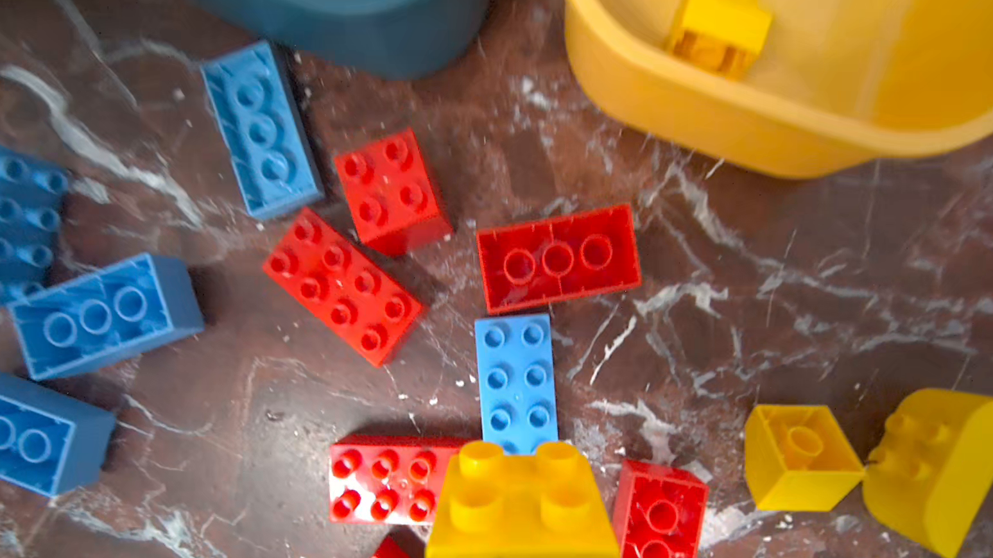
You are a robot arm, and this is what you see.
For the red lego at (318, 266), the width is 3.1 centimeters.
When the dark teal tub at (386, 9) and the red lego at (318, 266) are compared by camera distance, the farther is the red lego.
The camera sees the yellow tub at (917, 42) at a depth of 18.0 centimeters.
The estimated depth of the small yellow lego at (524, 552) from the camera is 7.0 centimeters.
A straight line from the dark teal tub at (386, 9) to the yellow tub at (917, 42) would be 21.3 centimeters long.
